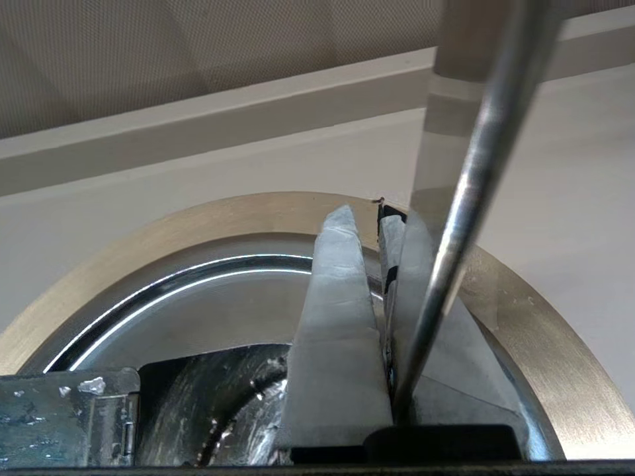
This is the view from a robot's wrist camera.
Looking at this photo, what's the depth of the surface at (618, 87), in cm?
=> roughly 22.9 cm
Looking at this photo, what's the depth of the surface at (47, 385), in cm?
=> roughly 17.7 cm
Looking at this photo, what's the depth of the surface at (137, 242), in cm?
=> roughly 21.9 cm
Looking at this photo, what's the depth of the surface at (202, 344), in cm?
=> roughly 19.2 cm
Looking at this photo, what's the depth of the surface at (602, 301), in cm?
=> roughly 17.9 cm
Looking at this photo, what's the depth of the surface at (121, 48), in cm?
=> roughly 21.4 cm
